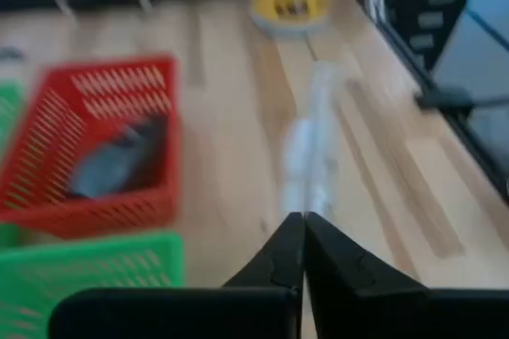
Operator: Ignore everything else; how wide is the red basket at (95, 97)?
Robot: about 11.3 centimeters
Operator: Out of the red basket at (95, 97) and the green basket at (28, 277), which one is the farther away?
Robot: the red basket
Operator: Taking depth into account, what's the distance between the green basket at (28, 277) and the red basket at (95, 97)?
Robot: about 17.2 centimeters
